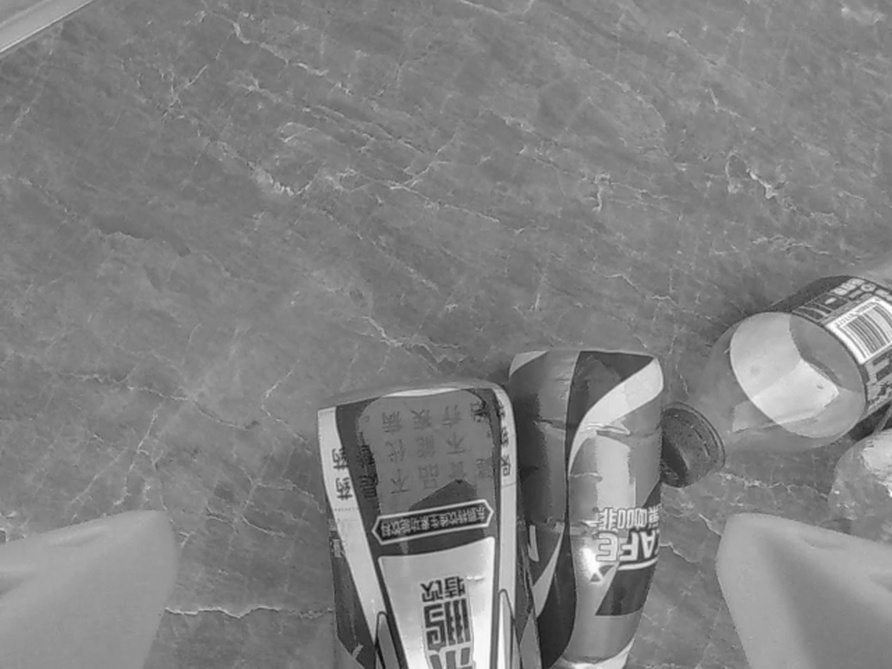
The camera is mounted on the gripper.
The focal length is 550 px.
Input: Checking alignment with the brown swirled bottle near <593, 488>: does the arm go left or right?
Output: Right.
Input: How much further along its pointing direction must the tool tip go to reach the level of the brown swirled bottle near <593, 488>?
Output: 7.7 cm.
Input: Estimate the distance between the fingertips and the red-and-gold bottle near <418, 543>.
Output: 7.2 cm.
